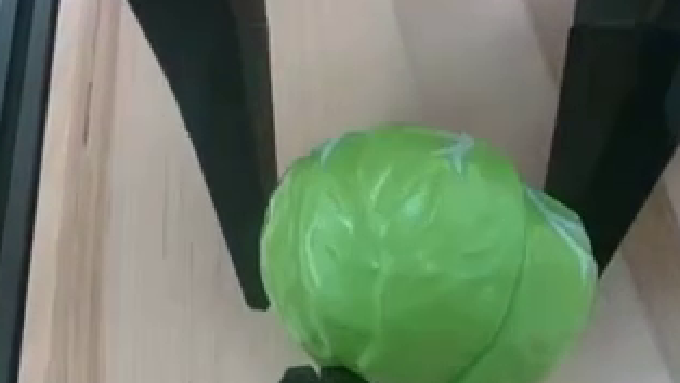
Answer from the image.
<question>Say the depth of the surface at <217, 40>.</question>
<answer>4.2 inches</answer>
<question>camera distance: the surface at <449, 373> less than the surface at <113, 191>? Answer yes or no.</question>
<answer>yes</answer>
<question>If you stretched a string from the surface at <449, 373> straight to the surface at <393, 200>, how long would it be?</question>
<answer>0.9 inches</answer>
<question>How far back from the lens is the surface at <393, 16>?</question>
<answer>6.9 inches</answer>
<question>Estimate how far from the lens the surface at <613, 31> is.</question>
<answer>4.4 inches</answer>
